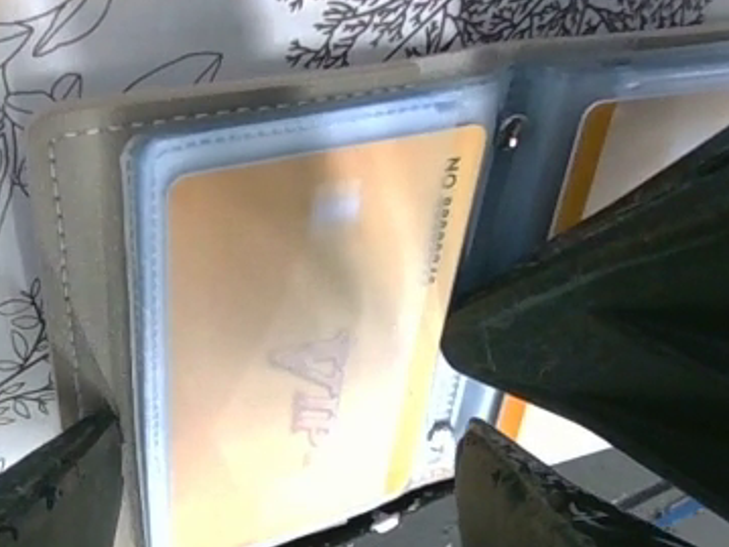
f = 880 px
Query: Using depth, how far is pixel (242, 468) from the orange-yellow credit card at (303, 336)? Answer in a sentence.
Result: In the real scene, pixel (242, 468) and the orange-yellow credit card at (303, 336) are separated by 2.9 centimeters, point to point.
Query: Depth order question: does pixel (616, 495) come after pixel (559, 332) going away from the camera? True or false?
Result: true
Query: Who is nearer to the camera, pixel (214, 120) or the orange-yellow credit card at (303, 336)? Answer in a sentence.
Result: In the depth comparison of pixel (214, 120) and the orange-yellow credit card at (303, 336), the closer one is pixel (214, 120).
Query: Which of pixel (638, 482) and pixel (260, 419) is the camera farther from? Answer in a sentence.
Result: Of pixel (638, 482) and pixel (260, 419), the camera is farther from pixel (638, 482).
